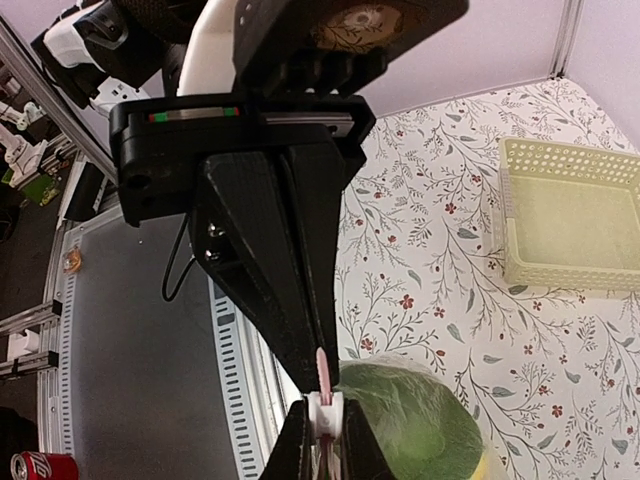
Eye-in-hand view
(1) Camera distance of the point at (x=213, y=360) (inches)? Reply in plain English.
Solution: Estimated at 17.9in.
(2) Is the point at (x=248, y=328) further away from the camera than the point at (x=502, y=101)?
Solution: no
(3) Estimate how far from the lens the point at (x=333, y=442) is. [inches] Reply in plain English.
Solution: Its depth is about 3.1in.
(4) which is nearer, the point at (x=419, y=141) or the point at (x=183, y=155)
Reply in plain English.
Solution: The point at (x=183, y=155), by the look of it.
